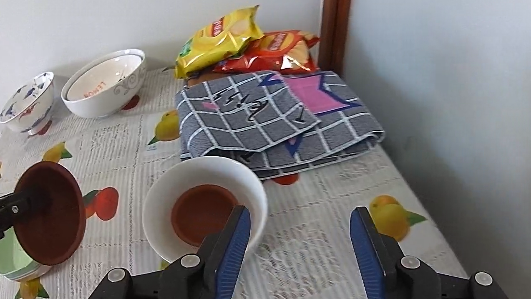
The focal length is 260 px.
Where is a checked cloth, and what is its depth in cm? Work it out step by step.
Position in the image: (270, 117)
Opposite edges: (179, 135), (371, 113)
Apparent span = √((371 − 179)² + (135 − 113)²) = 193 px
Real span ≈ 25.9 cm
Depth = focal length × real span / apparent span = 260 × 25.9 / 193 = 34.9 cm
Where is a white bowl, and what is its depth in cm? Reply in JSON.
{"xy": [245, 186], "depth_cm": 25.0}
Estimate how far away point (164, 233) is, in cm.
20.8
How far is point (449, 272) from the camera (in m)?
0.233
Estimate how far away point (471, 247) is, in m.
0.353
